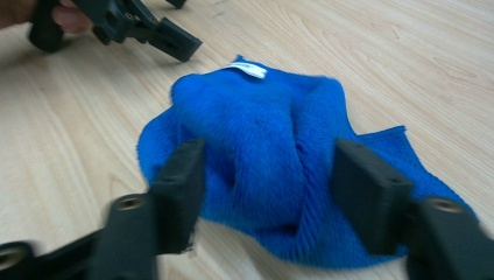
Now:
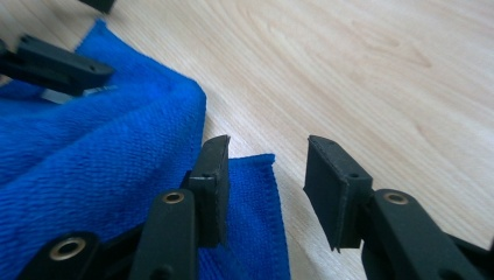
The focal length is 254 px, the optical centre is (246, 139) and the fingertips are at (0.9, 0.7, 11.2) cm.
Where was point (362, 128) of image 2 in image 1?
[458, 136]
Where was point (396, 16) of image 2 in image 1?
[470, 55]
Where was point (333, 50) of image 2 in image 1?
[423, 78]
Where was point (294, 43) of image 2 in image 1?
[391, 72]
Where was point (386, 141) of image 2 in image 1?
[480, 146]
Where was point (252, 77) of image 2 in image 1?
[363, 94]
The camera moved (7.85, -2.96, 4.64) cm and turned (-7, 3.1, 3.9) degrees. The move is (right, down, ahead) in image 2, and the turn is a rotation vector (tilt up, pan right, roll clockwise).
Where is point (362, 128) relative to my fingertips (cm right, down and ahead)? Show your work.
Match in image 1: (458, 136)
Lens distortion: small
Corrected for the turn = (458, 136) rotated by (7, -3.1, -3.9) degrees = (436, 92)
Shift in x = 436 - 362 = 74 px
Pixels from centre = 436 - 246 = 190 px
Depth = (focal length · move right - pixels from centre · move ahead) / shift = (254 · 7.85 - 190 · 4.64) / 74 = (1993.9 - 881.6) / 74 = 1112.3 / 74 = 15.0 cm
Right of the camera = (x - centre x) · depth / focal length = (362 - 246) · 15.0 / 254 = 6.9 cm
Down from the camera = (y - centre y) · depth / focal length = (128 - 139) · 15.0 / 254 = -0.6 cm
Offset = (right, down, depth) - fingertips = (6.9, -0.6, 15.0) - (0.9, 0.7, 11.2) = (6.0, -1.3, 3.8) cm
Would the fingertips close on that exact spot? no
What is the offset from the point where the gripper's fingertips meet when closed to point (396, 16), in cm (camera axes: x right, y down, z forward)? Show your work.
Match in image 1: (470, 55)
Lens distortion: small
Corrected for the turn = (470, 55) rotated by (7, -3.1, -3.9) degrees = (450, 9)
Shift in x = 450 - 396 = 54 px
Pixels from centre = 450 - 246 = 204 px
Depth = (focal length · move right - pixels from centre · move ahead) / shift = (254 · 7.85 - 204 · 4.64) / 54 = (1993.9 - 946.56) / 54 = 1047.34 / 54 = 19.4 cm
Right of the camera = (x - centre x) · depth / focal length = (396 - 246) · 19.4 / 254 = 11.5 cm
Down from the camera = (y - centre y) · depth / focal length = (16 - 139) · 19.4 / 254 = -9.4 cm
Offset = (right, down, depth) - fingertips = (11.5, -9.4, 19.4) - (0.9, 0.7, 11.2) = (10.6, -10.1, 8.2) cm
Would the fingertips close on that exact spot? no
